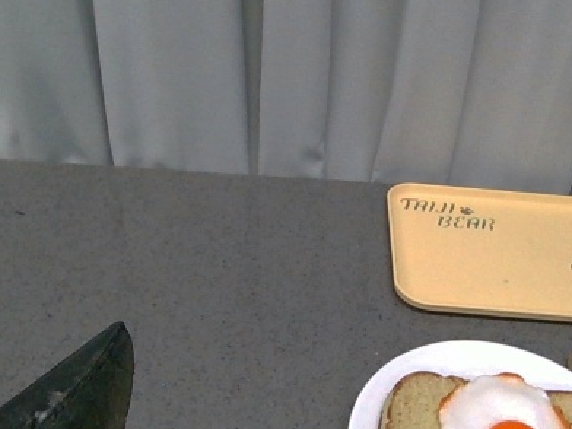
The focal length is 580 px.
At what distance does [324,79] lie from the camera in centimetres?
67.4

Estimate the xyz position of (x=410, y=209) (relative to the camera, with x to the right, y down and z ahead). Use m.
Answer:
(0.148, -0.006, 0.684)

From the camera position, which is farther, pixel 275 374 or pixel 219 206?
pixel 219 206

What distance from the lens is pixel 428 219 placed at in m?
0.667

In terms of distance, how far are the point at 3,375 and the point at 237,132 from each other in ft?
1.247

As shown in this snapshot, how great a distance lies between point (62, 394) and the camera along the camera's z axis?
0.078 meters

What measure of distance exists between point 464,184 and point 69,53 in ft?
1.645

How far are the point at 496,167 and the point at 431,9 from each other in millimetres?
221

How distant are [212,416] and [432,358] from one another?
17.3cm

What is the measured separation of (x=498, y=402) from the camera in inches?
14.62

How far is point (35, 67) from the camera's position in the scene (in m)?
0.692

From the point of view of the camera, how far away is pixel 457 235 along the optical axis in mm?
642

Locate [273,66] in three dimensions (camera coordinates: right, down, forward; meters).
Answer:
(-0.013, -0.165, 0.662)

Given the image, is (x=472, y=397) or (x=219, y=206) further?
(x=219, y=206)

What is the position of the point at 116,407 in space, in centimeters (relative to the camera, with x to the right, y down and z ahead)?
(-2.6, 3.0, 9.1)

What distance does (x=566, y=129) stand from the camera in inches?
27.12

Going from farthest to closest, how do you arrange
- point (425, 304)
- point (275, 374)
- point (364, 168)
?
point (364, 168)
point (425, 304)
point (275, 374)

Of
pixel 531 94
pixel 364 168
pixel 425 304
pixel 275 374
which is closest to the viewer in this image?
pixel 275 374

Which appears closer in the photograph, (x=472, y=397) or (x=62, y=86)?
(x=472, y=397)

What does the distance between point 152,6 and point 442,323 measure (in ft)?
1.462

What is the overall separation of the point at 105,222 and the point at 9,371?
22.0 centimetres

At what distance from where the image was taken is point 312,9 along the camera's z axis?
62.7 centimetres

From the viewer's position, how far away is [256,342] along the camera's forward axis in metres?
0.493
